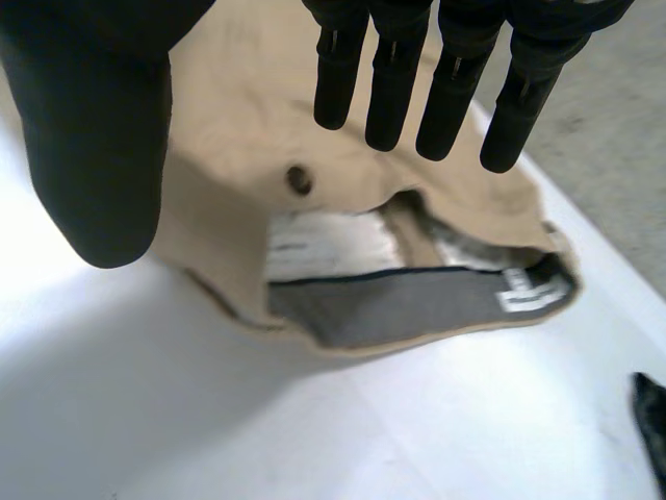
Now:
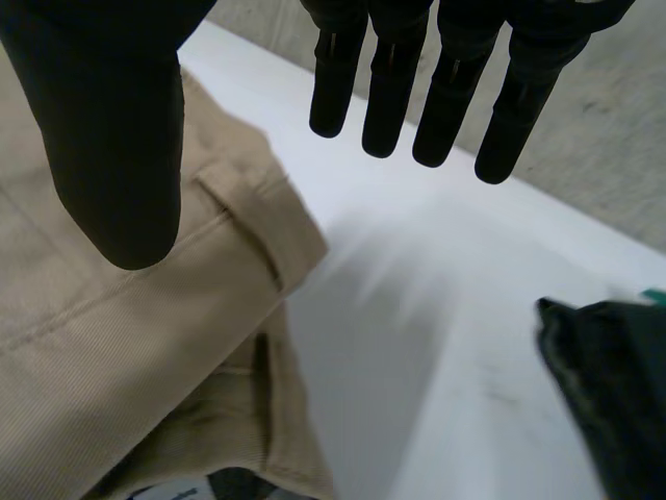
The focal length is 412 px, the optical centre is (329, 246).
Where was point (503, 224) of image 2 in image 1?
[609, 296]
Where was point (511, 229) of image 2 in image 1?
[615, 303]
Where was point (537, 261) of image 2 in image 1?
[633, 339]
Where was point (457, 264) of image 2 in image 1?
[580, 322]
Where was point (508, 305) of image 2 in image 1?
[613, 369]
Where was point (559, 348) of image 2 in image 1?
[650, 416]
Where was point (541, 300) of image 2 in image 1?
[639, 374]
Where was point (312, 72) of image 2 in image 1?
hidden
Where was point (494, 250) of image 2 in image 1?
[604, 319]
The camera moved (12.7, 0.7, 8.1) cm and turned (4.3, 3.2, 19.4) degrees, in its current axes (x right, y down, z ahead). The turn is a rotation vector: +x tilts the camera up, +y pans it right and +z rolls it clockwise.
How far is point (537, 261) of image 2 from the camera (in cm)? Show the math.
Same point in image 1: (633, 339)
Lens distortion: small
Without the rotation = (633, 339) rotated by (-4.3, -3.2, -19.4) degrees = (620, 267)
Parallax in x = 620 - 537 = 83 px
Pixels from centre = 620 - 329 = 291 px
Depth = (focal length * move right - pixels from centre * move ahead) / parallax = (412 * 12.7 - 291 * 8.1) / 83 = (5232.4 - 2357.1) / 83 = 2875.3 / 83 = 34.6 cm
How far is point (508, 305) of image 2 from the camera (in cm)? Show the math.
Same point in image 1: (613, 369)
Lens distortion: small
Without the rotation = (613, 369) rotated by (-4.3, -3.2, -19.4) degrees = (614, 301)
Parallax in x = 614 - 508 = 106 px
Pixels from centre = 614 - 329 = 285 px
Depth = (focal length * move right - pixels from centre * move ahead) / parallax = (412 * 12.7 - 285 * 8.1) / 106 = (5232.4 - 2308.5) / 106 = 2923.9 / 106 = 27.6 cm
